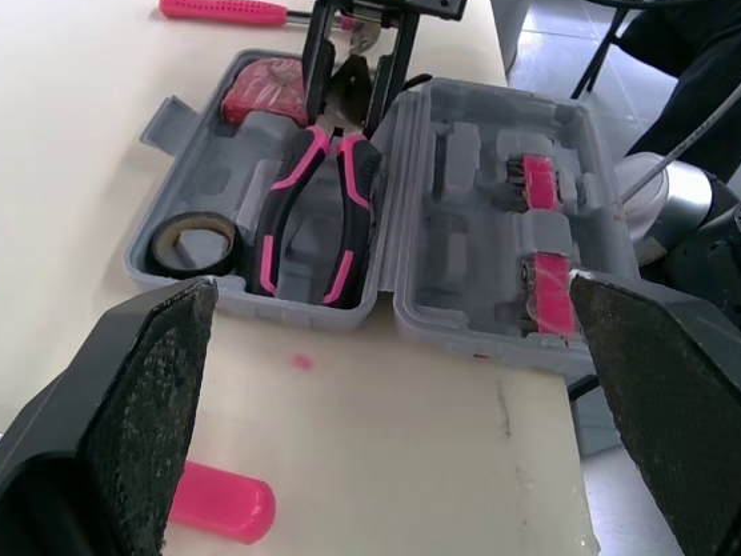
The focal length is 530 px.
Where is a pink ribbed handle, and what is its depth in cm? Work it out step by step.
Pixel: (175, 3)
Edge pixels: (160, 3), (286, 14)
Span in pixels = sqrt((286 - 160)**2 + (14 - 3)**2) = 126 px
Actual span ~ 9.8 cm
Depth = focal length * actual span / span in pixels = 530 * 9.8 / 126 = 41.2 cm
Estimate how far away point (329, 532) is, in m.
0.192
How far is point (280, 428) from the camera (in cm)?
21.7
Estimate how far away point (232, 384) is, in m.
0.227
